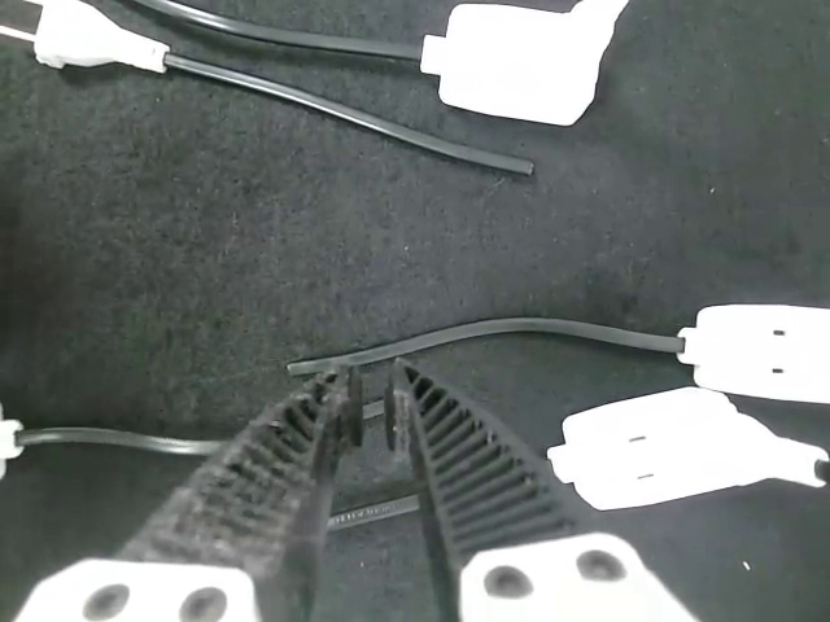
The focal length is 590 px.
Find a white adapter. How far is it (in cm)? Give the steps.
Pixel: (678, 443)
Edge pixels: (680, 388), (692, 495)
Size in the image = √((692 - 680)² + (495 - 388)²) = 108 px
True size ≈ 3.3 cm
Depth = focal length × true size / size in the image = 590 × 3.3 / 108 = 18.0 cm
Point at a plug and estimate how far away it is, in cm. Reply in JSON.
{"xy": [75, 35], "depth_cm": 19.4}
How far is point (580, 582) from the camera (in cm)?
7.6
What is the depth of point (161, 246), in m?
0.201
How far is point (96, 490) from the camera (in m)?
0.196
